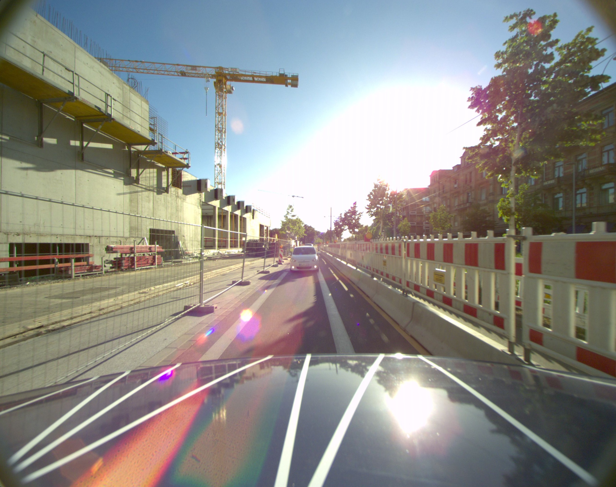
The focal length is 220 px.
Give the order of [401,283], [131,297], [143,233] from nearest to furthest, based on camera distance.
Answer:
[401,283] → [131,297] → [143,233]

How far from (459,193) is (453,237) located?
925 cm

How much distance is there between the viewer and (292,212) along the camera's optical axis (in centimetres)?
3632

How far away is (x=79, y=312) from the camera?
15.7 feet

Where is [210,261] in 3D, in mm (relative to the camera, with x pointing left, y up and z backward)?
(8279, -1331, -18164)

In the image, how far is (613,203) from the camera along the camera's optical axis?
2121 centimetres

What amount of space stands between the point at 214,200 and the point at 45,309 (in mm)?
20126

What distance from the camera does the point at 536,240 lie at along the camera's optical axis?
28.3 metres

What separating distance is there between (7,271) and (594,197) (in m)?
44.5

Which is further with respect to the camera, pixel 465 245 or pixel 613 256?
pixel 465 245

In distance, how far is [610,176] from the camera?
69.0ft

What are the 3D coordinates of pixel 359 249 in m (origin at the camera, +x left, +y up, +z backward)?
(-1.81, -0.12, -7.76)

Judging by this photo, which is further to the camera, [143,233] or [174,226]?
[174,226]

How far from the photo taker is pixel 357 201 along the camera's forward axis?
81.8 feet

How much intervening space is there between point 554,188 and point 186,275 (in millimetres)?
39103

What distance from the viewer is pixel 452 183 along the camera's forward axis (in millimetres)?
45945

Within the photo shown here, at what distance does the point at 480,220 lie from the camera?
31844 millimetres

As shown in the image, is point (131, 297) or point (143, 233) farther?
point (143, 233)

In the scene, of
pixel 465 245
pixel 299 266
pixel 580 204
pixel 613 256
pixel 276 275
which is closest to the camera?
pixel 299 266

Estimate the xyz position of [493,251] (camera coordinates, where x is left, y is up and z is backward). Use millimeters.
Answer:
(-30037, -927, -35233)

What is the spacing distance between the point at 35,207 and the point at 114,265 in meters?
3.65

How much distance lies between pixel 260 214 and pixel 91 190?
103 feet

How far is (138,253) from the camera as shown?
11.7 meters
